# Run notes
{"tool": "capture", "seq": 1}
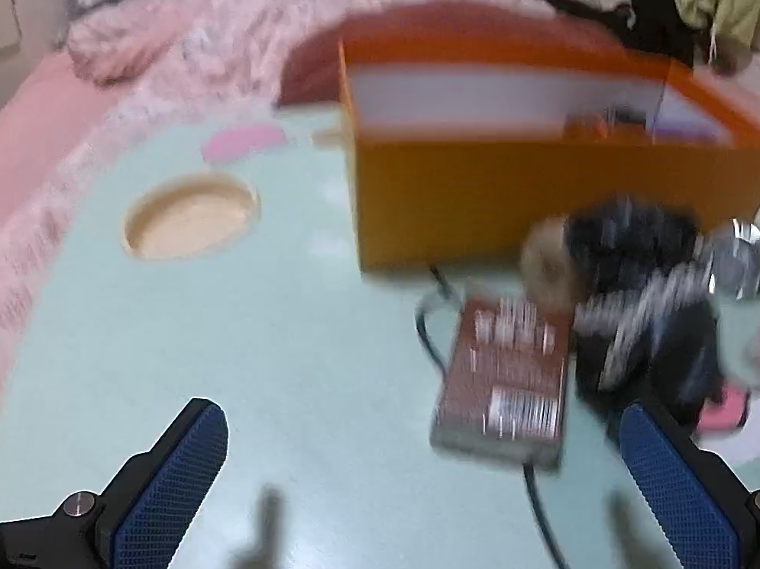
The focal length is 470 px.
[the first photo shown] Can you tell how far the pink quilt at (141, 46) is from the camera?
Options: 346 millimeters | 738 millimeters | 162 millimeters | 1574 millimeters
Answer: 738 millimeters
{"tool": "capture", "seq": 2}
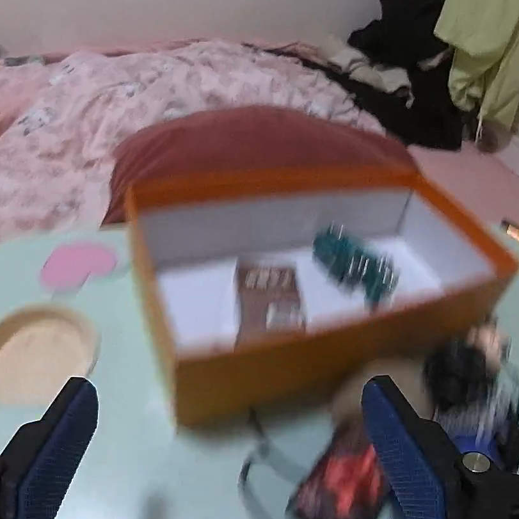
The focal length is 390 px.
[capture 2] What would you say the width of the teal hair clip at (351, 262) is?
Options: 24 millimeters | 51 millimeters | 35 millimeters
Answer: 35 millimeters
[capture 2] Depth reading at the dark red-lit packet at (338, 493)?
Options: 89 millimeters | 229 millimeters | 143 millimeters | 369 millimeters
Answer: 143 millimeters
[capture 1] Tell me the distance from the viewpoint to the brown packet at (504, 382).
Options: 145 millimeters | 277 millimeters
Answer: 145 millimeters
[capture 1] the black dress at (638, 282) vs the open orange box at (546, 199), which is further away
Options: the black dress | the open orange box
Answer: the open orange box
